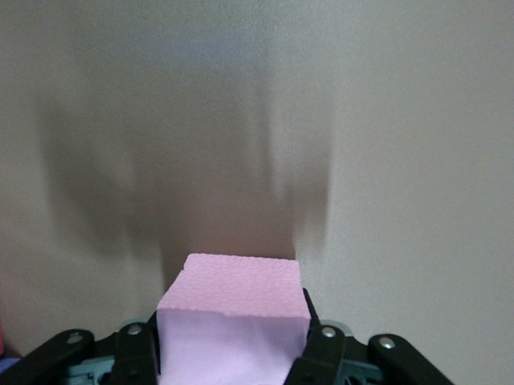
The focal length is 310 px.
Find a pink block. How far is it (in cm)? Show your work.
Position in the image: (234, 317)
Endpoints: (157, 319), (309, 319)
Size in the image = 309 - 157 = 152 px
True size ~ 5.6 cm
Distance = focal length * true size / size in the image = 310 * 5.6 / 152 = 11.4 cm
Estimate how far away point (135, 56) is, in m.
0.144
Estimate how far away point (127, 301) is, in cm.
17.3
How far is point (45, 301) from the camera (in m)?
0.169
